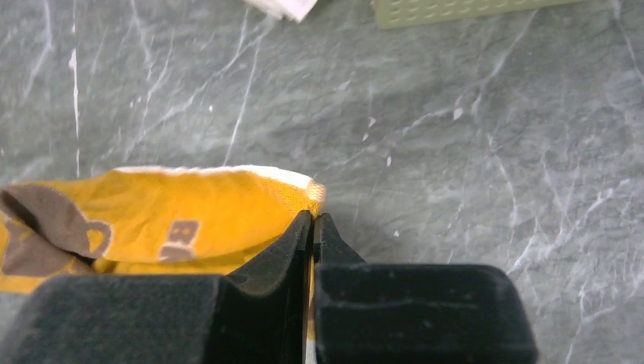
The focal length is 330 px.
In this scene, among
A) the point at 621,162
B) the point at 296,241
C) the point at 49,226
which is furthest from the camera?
the point at 49,226

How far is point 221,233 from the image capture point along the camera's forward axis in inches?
11.46

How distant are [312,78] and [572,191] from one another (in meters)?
0.254

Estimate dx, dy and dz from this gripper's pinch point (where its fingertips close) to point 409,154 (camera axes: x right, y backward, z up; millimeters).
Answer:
(81, -155, 43)

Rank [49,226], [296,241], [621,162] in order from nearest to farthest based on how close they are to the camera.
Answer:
[296,241] → [621,162] → [49,226]

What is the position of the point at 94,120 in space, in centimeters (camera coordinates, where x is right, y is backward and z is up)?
(-25.7, -35.9, 6.5)

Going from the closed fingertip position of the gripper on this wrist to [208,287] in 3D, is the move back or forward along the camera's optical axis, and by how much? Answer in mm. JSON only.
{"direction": "back", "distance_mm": 116}

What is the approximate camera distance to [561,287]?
279 millimetres

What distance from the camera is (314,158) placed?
318mm

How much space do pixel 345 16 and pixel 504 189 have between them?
0.720 feet

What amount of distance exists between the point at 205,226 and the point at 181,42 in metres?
0.198

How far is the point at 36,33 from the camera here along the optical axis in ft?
1.230

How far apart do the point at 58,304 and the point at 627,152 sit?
0.373 meters

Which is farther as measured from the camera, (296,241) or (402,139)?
(402,139)

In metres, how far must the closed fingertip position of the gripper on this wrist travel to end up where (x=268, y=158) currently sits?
0.186

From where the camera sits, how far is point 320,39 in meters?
0.321

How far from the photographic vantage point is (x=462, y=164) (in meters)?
0.296

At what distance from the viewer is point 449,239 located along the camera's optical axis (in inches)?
11.63

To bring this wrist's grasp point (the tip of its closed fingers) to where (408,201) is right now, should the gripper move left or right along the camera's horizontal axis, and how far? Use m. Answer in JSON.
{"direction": "right", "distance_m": 0.079}

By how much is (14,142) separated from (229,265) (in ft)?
1.019

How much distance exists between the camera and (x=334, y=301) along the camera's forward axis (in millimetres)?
33

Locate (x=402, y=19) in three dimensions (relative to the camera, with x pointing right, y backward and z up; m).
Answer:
(0.068, -0.297, 0.146)

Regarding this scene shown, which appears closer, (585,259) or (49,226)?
(585,259)

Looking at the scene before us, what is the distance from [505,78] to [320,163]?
18.4 centimetres

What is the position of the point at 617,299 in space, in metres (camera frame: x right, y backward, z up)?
(0.242, -0.272, -0.100)

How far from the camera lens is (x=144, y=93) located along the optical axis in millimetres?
350

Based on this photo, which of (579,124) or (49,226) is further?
(49,226)
